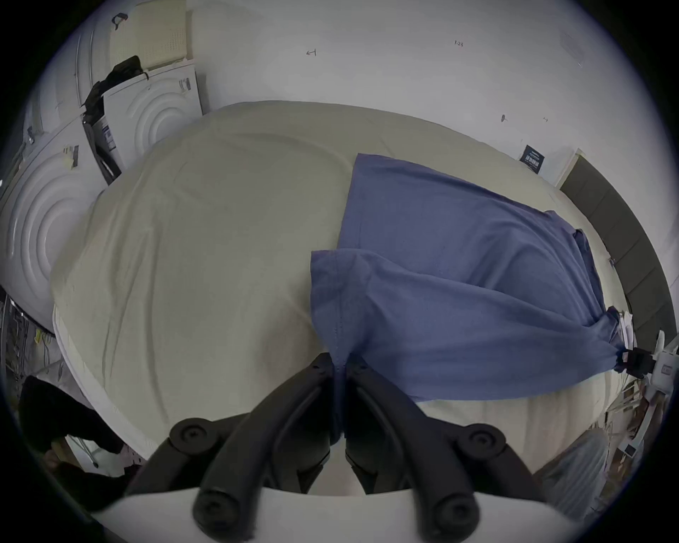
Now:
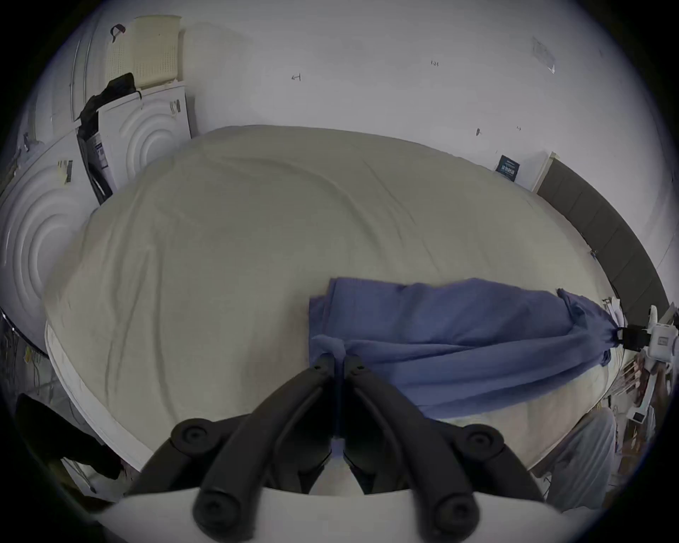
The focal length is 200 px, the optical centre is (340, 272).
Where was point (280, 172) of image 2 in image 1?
[288, 147]
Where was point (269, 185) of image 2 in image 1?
[274, 160]
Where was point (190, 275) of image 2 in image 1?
[184, 255]
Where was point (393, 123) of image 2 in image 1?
[413, 102]
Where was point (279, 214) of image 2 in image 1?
[281, 191]
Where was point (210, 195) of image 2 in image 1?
[213, 171]
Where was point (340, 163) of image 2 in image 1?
[353, 139]
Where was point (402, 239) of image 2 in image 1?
[413, 223]
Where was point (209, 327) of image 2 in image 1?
[199, 309]
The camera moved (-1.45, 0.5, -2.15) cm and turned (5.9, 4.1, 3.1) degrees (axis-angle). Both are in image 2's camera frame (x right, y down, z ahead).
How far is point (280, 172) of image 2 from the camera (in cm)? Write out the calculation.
Same point in image 1: (288, 147)
Lens distortion: too large to triangulate
Depth ≈ 36.4 cm
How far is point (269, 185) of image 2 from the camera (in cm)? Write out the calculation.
Same point in image 1: (274, 160)
Lens distortion: too large to triangulate
Depth ≈ 32.6 cm
